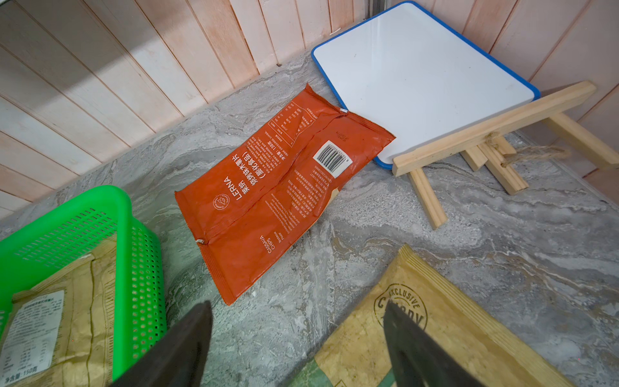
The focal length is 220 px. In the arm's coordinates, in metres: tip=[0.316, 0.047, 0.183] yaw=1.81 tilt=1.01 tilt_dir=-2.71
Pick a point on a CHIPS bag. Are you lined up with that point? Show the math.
CHIPS bag: pixel (455, 326)
Where the gripper would land if lowered vertically: (343, 319)
Gap right in the picture ~ 0.101 m
Gap up in the picture ~ -0.004 m
Picture right, in the arm's axes = (cos(yaw), sin(yaw)) = (cos(1.81), sin(1.81)) = (-0.237, 0.972)
Picture up, in the arm's axes = (-sin(yaw), cos(yaw)) = (-0.972, -0.237)
Move = gap right * picture right + gap up * picture up = 0.101 * (-0.237, 0.972) + (-0.004) * (-0.972, -0.237) = (-0.020, 0.099) m
New position = tip + move = (0.316, 0.047) + (-0.020, 0.099) = (0.296, 0.146) m
Distance to move = sqrt((-0.020)**2 + 0.099**2) = 0.101 m
Lined up (within 0.02 m)? 0.101 >= 0.02, so no
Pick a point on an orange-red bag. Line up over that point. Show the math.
Orange-red bag: pixel (278, 187)
Where the gripper would land if lowered vertically: (343, 319)
Gap right in the picture ~ -0.082 m
Gap up in the picture ~ 0.162 m
Picture right, in the arm's axes = (cos(yaw), sin(yaw)) = (cos(1.81), sin(1.81)) = (-0.237, 0.972)
Picture up, in the arm's axes = (-sin(yaw), cos(yaw)) = (-0.972, -0.237)
Move = gap right * picture right + gap up * picture up = -0.082 * (-0.237, 0.972) + 0.162 * (-0.972, -0.237) = (-0.138, -0.118) m
New position = tip + move = (0.316, 0.047) + (-0.138, -0.118) = (0.178, -0.071) m
Distance to move = sqrt((-0.138)**2 + (-0.118)**2) = 0.182 m
Lined up to begin with (within 0.02 m)? 0.182 >= 0.02, so no
